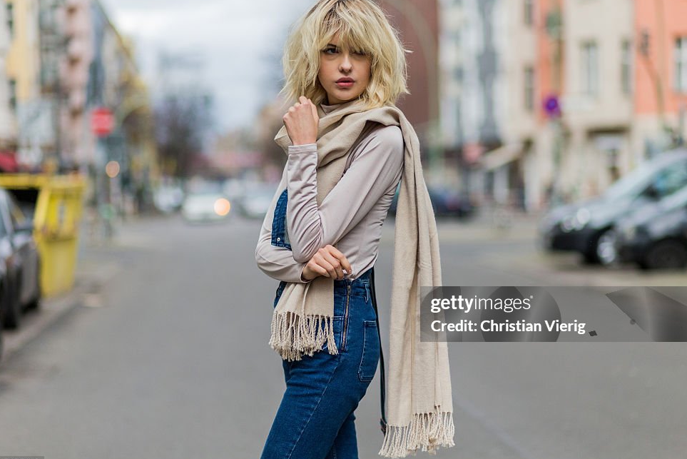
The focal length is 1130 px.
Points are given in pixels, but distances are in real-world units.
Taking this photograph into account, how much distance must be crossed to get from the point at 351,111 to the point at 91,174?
50491 mm

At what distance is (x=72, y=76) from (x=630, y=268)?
4709 centimetres

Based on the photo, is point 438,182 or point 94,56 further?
point 94,56

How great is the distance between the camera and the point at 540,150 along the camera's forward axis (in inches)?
1956

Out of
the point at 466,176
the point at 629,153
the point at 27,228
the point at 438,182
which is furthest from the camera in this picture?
the point at 466,176

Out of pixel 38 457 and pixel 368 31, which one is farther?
pixel 38 457

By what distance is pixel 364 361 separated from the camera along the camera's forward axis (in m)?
2.82

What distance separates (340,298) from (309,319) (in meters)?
0.10

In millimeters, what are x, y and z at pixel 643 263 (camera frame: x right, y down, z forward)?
(4381, 489, 16400)

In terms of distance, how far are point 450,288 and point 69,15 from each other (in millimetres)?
52322

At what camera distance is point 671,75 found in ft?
123

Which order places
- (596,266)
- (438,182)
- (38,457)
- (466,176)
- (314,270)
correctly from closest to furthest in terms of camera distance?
1. (314,270)
2. (38,457)
3. (596,266)
4. (438,182)
5. (466,176)

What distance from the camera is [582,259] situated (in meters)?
20.0

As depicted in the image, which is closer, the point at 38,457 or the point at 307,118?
the point at 307,118

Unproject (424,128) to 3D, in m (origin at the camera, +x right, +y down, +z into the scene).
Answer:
(5.36, -6.68, 74.18)

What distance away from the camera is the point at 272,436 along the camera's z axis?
2.83 m

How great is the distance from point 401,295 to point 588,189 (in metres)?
40.6

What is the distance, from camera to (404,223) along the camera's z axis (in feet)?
9.46

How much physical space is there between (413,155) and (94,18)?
69.6 metres

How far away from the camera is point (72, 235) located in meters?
15.9

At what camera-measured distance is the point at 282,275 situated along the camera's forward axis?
2.82 metres

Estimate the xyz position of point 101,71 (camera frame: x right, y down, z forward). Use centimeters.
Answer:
(-1332, -869, 6212)

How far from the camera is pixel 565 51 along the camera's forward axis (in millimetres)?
44856
